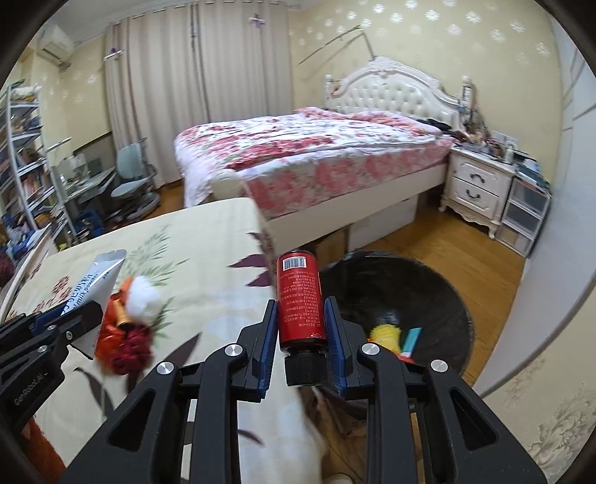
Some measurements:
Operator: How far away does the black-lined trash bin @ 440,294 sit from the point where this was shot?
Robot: 32 cm
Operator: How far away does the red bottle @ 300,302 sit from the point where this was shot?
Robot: 11 cm
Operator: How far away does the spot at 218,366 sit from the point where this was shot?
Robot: 7 cm
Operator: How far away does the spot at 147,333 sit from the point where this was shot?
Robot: 19 cm
